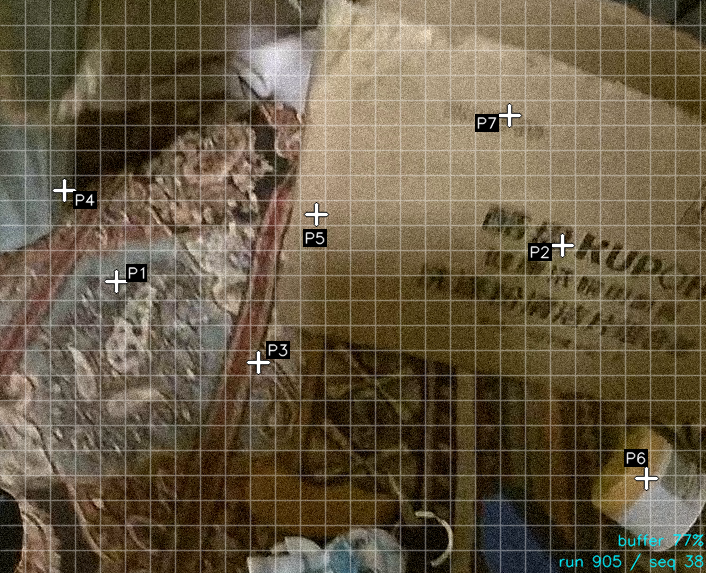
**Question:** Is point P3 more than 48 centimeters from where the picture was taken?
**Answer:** no

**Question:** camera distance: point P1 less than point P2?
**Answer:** no

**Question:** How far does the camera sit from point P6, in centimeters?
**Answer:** ~20.1 centimeters

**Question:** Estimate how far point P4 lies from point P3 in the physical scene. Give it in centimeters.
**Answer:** ~14.6 centimeters

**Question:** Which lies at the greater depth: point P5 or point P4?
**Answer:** point P4

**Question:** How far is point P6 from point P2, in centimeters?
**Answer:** ~9.7 centimeters

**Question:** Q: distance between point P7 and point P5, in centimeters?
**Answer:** ~7.9 centimeters

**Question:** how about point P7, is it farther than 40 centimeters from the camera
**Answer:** no

